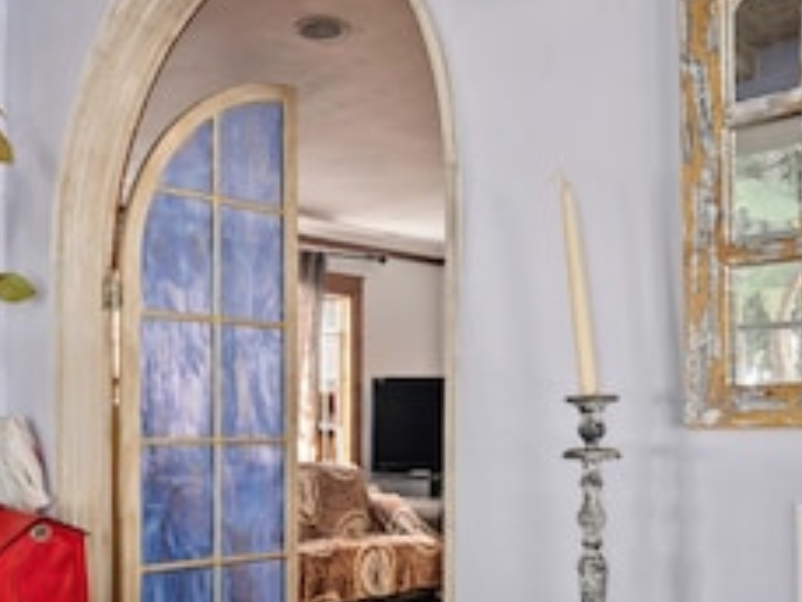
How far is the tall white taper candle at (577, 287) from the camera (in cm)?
114.5
